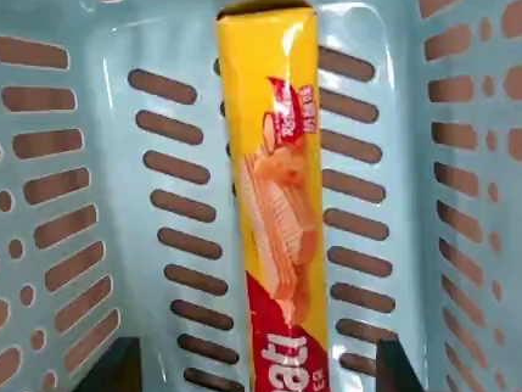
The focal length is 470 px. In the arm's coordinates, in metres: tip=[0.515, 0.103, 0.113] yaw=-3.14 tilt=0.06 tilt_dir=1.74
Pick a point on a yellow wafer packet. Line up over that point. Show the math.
Yellow wafer packet: at (278, 267)
Going straight down, the gripper lands at: (262, 333)
Offset right in the image: about 0.006 m
Offset up in the image: about 0.025 m
Image right, in the arm's axes = (cos(yaw), sin(yaw)) = (cos(-3.14), sin(-3.14)) = (-1.000, -0.002)
Image up, in the arm's axes = (-sin(yaw), cos(yaw)) = (0.002, -1.000)
Move = offset right * image right + offset up * image up = 0.006 * (-1.000, -0.002) + 0.025 * (0.002, -1.000) = (-0.006, -0.025) m
Target = tip + move = (0.515, 0.103) + (-0.006, -0.025) = (0.509, 0.078) m
Distance to move = sqrt((-0.006)^2 + (-0.025)^2) = 0.026 m
Lined up before the move (within 0.02 m)? 0.026 >= 0.02, so no
